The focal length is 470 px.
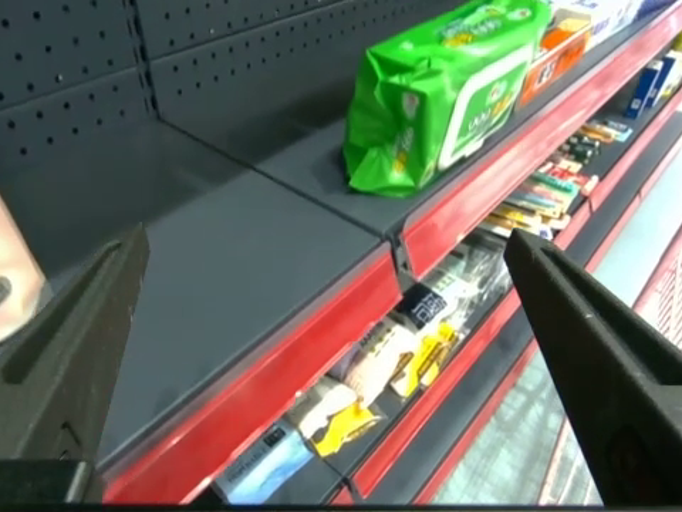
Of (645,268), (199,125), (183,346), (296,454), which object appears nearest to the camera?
(183,346)

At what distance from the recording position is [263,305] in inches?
11.42

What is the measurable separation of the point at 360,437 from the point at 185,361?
480 millimetres

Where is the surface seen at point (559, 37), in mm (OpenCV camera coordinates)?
(241, -243, 544)

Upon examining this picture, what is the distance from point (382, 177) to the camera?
36.7 centimetres

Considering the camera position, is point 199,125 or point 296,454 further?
point 296,454

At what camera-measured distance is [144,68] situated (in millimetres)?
460

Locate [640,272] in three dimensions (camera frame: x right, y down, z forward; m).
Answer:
(1.043, 0.059, 1.734)

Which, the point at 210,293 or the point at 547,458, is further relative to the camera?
the point at 547,458

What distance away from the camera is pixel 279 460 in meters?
0.60

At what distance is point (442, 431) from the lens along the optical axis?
1073 mm

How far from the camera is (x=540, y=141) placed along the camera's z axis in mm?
492

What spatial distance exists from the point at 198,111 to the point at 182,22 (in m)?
0.09

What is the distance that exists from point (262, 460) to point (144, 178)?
390 mm

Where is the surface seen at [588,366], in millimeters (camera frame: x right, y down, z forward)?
(48, 21, 95)

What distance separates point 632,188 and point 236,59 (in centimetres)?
168.8

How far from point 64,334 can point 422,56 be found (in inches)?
11.88

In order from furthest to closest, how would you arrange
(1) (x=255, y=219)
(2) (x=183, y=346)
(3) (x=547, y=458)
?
1. (3) (x=547, y=458)
2. (1) (x=255, y=219)
3. (2) (x=183, y=346)

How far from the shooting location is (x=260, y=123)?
473 millimetres

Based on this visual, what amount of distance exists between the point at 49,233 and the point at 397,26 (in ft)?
2.05

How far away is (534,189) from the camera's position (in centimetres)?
108.4

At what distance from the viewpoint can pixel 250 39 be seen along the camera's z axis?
0.55 m

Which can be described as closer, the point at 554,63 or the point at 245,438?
the point at 245,438
